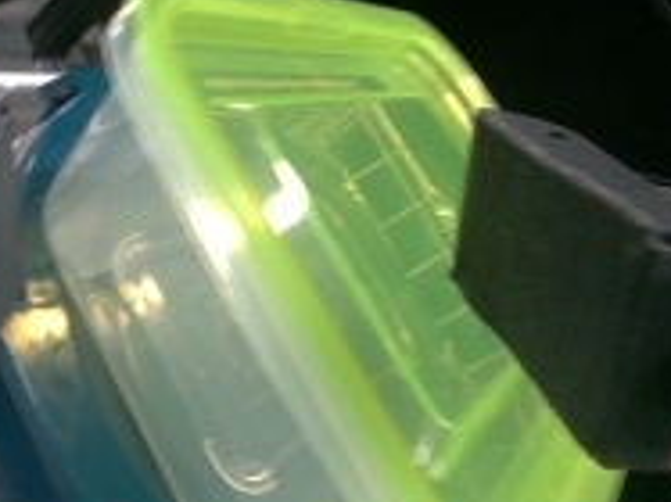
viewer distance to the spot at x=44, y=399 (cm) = 12.5
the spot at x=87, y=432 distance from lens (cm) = 12.9
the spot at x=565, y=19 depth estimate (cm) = 129.9
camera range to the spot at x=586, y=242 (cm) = 9.0
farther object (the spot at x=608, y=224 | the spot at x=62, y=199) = spot at x=62, y=199
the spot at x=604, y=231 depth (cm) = 8.7
